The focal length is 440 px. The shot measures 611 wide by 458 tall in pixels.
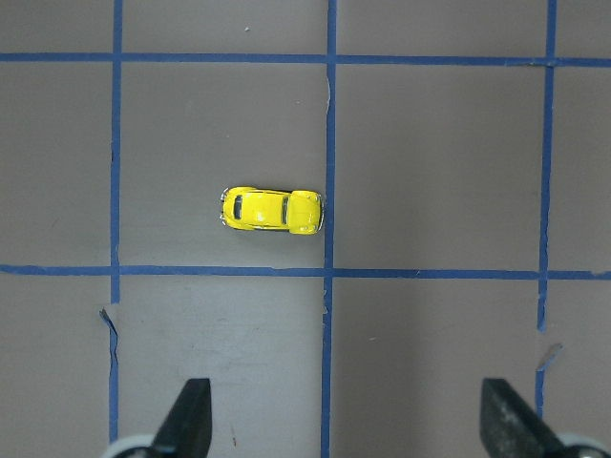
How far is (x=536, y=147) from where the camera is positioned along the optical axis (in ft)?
1.615

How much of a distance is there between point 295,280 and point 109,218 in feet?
0.723

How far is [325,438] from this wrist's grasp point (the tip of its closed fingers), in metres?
0.384

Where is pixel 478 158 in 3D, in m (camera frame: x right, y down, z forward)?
(0.189, -0.078, 0.493)

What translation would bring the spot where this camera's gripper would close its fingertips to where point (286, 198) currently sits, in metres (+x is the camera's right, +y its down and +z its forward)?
(-0.036, -0.090, 0.308)

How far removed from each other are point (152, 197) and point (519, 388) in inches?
18.40

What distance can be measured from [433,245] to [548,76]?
22.7 centimetres

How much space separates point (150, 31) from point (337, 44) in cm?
20.9

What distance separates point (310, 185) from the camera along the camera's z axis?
49.6cm

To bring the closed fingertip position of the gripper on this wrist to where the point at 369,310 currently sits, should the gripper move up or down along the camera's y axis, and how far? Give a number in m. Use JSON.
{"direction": "down", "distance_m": 0.034}

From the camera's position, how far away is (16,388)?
500 millimetres

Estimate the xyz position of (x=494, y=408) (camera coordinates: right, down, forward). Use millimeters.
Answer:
(56, 55, 134)

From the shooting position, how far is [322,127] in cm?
49.4

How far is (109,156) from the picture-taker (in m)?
0.494

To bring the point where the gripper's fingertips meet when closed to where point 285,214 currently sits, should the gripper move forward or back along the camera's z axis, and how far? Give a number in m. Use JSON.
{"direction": "forward", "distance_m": 0.308}

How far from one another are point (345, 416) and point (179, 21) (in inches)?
18.92

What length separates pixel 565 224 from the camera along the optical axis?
49.4 centimetres

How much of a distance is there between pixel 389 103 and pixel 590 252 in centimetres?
28.2

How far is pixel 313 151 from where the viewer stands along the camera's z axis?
0.495 metres

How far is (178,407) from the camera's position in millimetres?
125

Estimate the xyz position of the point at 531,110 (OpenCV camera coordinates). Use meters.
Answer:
(0.247, -0.132, 0.492)

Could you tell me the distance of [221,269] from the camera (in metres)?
0.497
